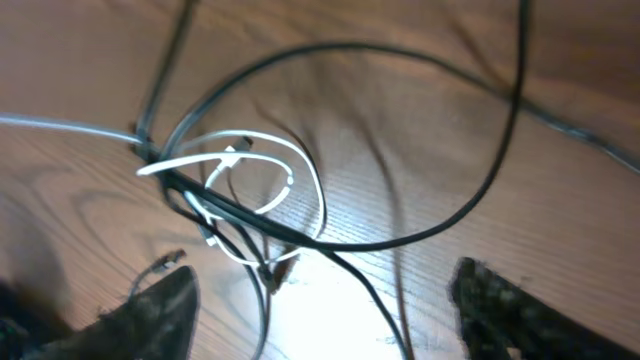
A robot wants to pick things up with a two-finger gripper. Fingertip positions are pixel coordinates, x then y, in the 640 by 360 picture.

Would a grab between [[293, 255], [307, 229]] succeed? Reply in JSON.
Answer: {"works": false, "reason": "slips"}

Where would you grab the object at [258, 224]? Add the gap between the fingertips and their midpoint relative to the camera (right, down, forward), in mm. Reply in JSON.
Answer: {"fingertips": [[252, 235], [264, 199]], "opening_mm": 35, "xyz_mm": [-50, 34, 281]}

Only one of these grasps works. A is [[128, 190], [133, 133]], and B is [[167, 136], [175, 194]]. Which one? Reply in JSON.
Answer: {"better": "B", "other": "misses"}

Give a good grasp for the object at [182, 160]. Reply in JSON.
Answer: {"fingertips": [[169, 197], [170, 134]]}

